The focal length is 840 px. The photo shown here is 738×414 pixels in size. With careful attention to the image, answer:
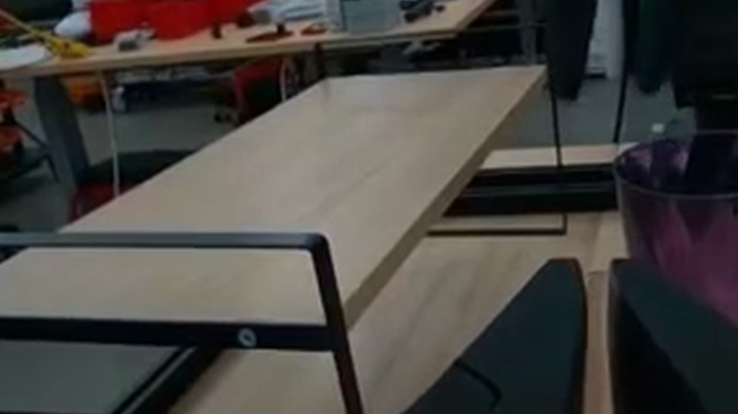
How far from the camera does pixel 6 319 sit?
0.379m

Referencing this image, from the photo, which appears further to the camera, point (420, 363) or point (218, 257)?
point (420, 363)

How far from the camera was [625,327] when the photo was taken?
8.9 cm

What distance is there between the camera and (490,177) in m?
0.824

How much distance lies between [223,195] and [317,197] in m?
0.058

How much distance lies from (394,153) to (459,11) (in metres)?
1.956

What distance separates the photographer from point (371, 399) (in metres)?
0.529

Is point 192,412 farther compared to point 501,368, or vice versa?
point 192,412

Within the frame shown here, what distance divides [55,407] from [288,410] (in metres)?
2.019

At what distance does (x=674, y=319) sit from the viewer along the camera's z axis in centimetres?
8.1

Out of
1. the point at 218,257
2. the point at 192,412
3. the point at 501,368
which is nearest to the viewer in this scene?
the point at 501,368

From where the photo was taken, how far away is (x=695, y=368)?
0.070 metres

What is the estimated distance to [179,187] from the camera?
1.643 feet

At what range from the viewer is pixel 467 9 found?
7.760 feet

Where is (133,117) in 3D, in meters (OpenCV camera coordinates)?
(-1.003, -0.398, 3.911)

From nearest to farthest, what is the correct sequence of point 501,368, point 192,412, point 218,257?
point 501,368, point 218,257, point 192,412

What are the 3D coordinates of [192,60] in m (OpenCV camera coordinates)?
(-0.481, -0.416, 2.481)

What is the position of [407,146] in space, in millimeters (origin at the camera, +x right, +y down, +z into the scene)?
(25, -36, 501)

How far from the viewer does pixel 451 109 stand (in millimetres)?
563

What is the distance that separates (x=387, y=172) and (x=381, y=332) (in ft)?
0.596

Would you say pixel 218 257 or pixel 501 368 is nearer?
pixel 501 368

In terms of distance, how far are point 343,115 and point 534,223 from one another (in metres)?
0.230

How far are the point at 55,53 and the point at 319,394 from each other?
2513 millimetres
